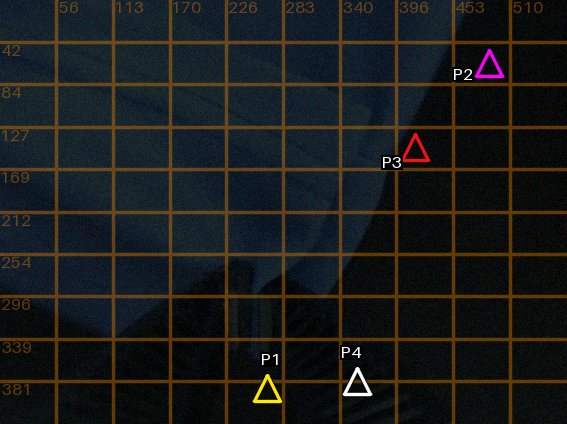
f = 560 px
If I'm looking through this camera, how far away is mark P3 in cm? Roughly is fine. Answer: approx. 16 cm
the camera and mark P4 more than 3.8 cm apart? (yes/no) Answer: yes
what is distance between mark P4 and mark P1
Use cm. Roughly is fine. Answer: approx. 12 cm
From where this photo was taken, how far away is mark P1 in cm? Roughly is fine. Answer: approx. 20 cm
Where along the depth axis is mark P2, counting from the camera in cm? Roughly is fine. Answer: approx. 15 cm
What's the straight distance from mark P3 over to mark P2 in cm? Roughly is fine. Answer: approx. 3 cm
